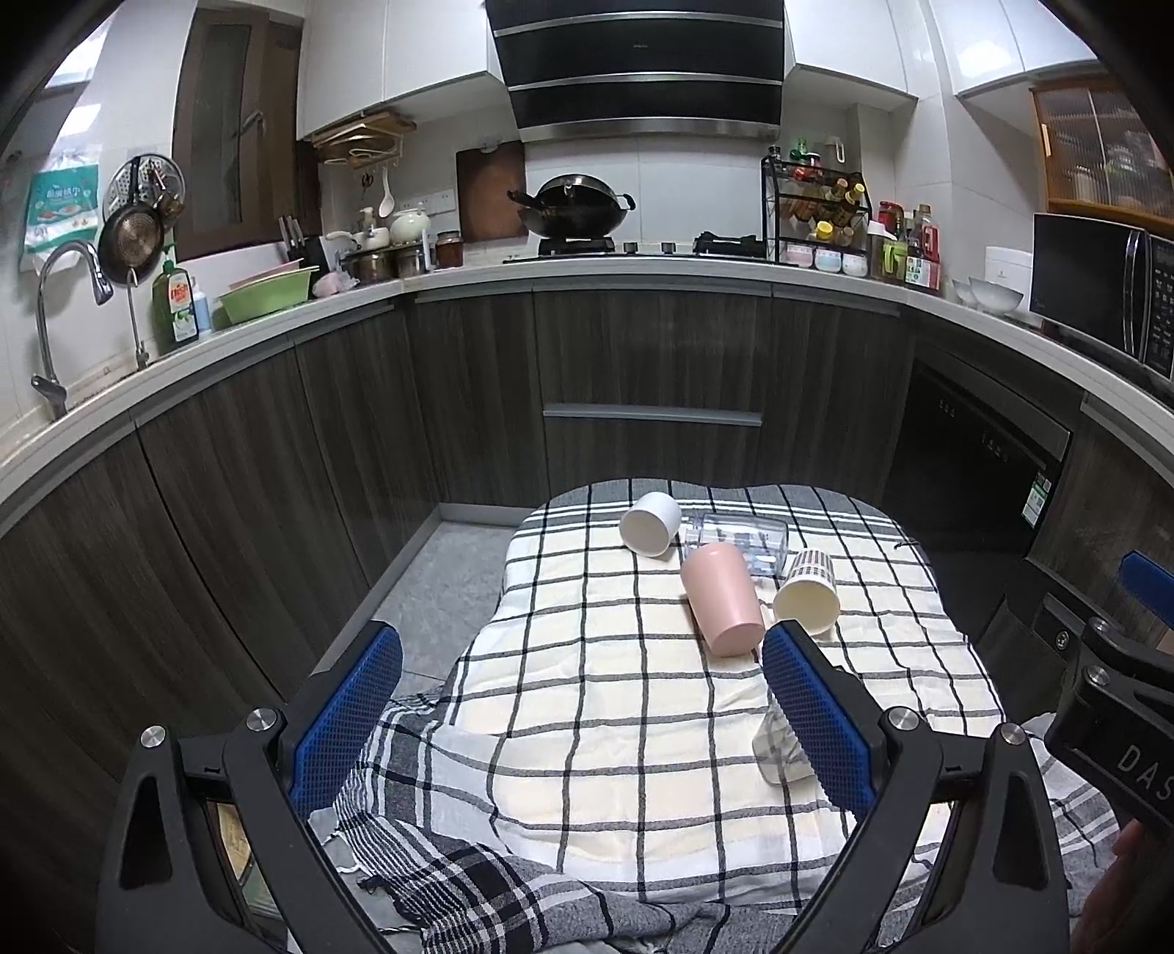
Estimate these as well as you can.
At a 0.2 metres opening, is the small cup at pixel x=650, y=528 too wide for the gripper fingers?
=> no
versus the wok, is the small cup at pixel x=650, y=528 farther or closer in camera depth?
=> closer
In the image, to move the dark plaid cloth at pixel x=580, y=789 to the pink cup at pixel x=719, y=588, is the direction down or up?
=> up
